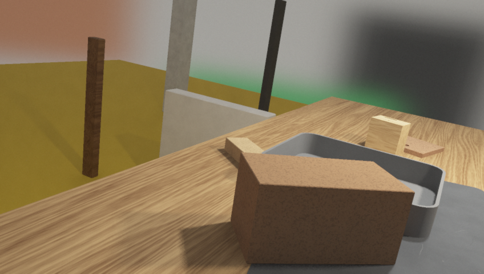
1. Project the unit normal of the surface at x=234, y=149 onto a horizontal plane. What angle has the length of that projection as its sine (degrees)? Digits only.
89
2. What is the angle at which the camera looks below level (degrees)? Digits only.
16
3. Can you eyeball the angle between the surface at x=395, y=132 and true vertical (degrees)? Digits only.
0
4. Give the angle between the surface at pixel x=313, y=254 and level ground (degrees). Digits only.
90
